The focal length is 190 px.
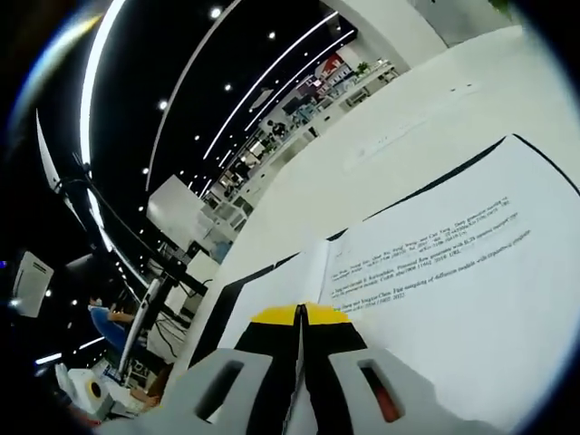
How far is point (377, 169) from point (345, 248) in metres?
0.13

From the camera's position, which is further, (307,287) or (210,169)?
(210,169)

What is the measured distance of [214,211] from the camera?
3180mm

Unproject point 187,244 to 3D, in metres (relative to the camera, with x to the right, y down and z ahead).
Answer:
(-2.579, 0.518, 3.932)

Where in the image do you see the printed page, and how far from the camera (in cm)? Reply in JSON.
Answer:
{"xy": [453, 263], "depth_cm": 7.4}

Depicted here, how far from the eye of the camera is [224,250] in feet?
12.04

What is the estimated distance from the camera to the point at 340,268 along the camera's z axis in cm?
14.5

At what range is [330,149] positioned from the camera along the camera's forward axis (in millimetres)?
495

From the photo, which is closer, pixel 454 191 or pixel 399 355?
pixel 399 355

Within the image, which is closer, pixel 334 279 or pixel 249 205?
pixel 334 279

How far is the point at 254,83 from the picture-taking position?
151.09 inches

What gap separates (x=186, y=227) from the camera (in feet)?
12.23

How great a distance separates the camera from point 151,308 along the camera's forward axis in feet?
0.94

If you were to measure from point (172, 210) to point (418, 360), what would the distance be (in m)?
4.68

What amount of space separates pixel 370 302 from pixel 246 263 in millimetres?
310

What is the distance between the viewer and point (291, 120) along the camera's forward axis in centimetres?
491.0

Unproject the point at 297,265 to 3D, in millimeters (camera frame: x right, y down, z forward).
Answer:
(0, 47, 208)

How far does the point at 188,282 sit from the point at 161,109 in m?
3.11
